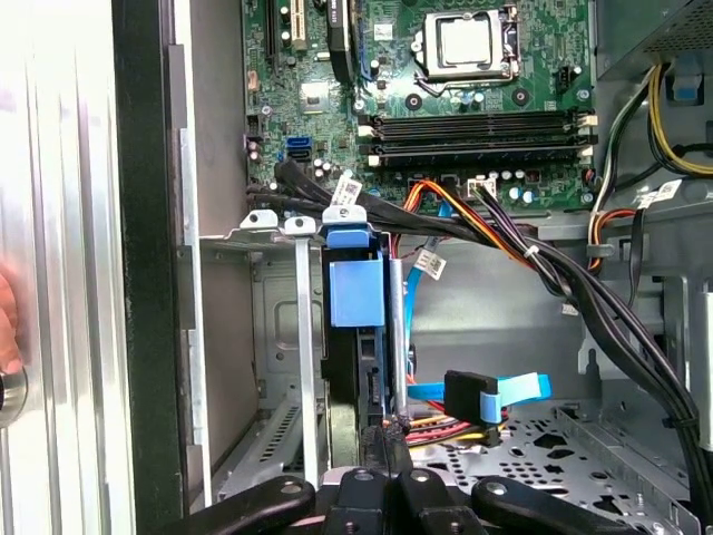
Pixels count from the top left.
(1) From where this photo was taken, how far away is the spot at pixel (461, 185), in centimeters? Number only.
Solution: 30.3
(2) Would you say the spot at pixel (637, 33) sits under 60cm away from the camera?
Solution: yes
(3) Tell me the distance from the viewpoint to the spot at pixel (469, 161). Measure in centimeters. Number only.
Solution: 29.8
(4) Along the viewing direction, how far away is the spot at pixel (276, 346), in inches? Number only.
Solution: 13.0
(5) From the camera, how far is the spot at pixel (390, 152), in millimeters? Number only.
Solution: 304
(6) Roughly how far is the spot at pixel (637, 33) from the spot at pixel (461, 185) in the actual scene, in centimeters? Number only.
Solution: 13.6
